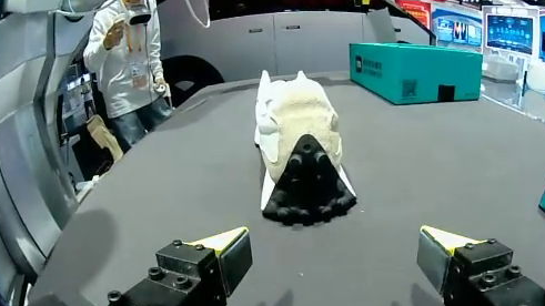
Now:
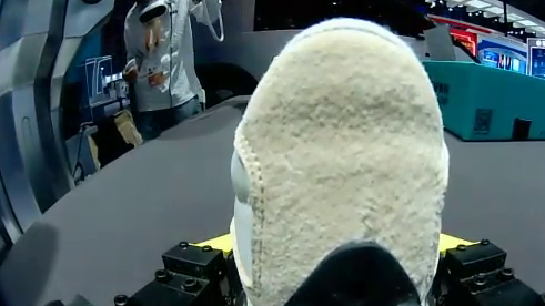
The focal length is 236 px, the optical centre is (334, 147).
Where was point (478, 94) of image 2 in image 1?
[403, 69]
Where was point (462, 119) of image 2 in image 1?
[391, 88]
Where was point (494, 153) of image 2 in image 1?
[417, 112]
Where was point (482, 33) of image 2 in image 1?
[436, 2]
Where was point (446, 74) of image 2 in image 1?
[380, 54]
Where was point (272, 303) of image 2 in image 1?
[279, 169]
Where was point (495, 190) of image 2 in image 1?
[408, 135]
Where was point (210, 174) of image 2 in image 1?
[212, 147]
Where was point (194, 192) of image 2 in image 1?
[206, 159]
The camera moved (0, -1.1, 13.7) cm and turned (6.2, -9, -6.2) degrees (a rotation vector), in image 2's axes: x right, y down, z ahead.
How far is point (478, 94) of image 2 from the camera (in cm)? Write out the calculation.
Match in image 1: (403, 69)
Lens distortion: too large to triangulate
Estimated depth ≈ 34.6 cm
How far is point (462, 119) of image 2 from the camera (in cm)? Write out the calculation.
Match in image 1: (391, 88)
Lens distortion: too large to triangulate
Estimated depth ≈ 38.3 cm
